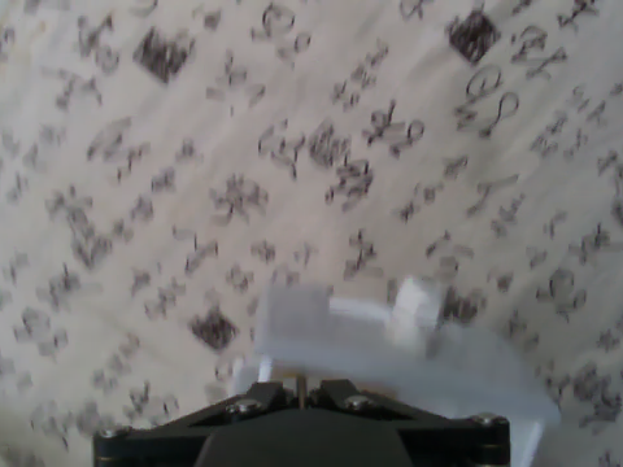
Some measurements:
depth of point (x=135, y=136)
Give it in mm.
434
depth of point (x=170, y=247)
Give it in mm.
457
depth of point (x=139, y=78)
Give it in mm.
422
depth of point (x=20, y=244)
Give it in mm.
453
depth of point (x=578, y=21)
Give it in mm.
419
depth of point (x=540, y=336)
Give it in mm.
483
